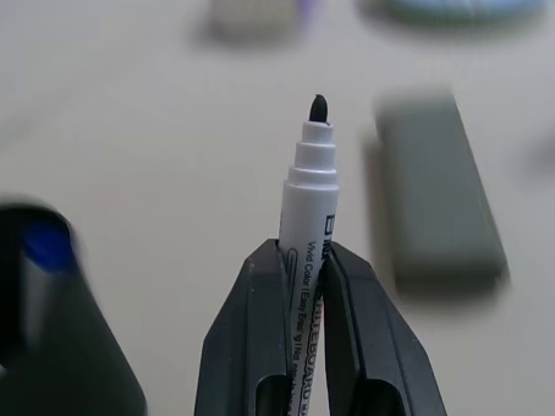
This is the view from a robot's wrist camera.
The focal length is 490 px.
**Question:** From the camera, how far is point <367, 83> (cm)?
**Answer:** 46.6 centimetres

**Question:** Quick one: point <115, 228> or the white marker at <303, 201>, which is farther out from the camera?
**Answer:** Point <115, 228>

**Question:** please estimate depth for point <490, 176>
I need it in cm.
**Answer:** 35.1 centimetres

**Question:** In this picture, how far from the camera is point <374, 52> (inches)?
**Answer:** 20.3 inches

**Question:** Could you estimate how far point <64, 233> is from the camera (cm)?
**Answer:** 18.4 centimetres

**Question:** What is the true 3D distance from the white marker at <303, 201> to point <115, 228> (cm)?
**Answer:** 26.2 centimetres

